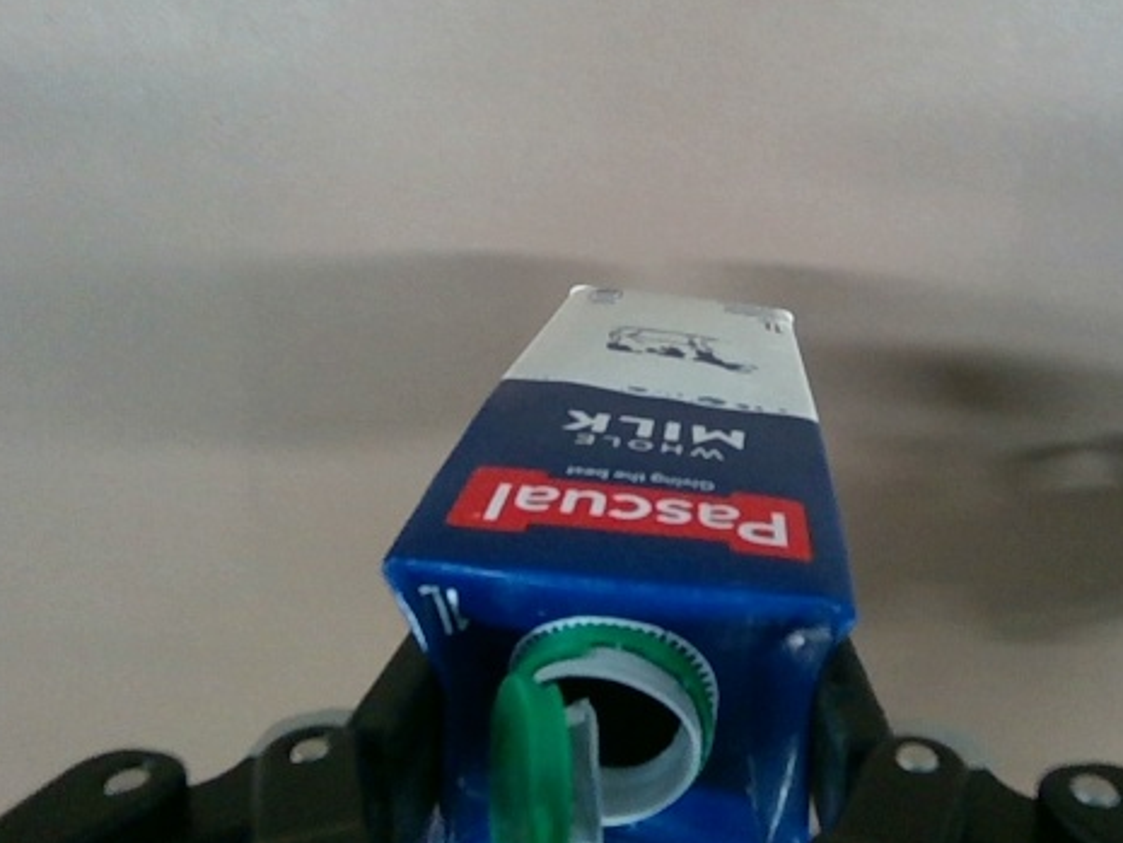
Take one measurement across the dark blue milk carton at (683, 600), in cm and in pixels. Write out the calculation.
Real size ≈ 6.6 cm
Opposite edges: (399, 600), (851, 600)
Size in the image = 851 − 399 = 452 px
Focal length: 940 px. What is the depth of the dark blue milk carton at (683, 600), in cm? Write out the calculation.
Distance from the camera = focal length × real size ÷ size in the image = 940 × 6.6 ÷ 452 = 13.7 cm
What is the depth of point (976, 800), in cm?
11.3
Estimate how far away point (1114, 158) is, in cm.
41.8
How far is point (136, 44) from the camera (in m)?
0.390
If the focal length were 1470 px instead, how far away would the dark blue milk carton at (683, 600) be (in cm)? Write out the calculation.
Distance from the camera = focal length × real size ÷ size in the image = 1470 × 6.6 ÷ 452 = 21.5 cm
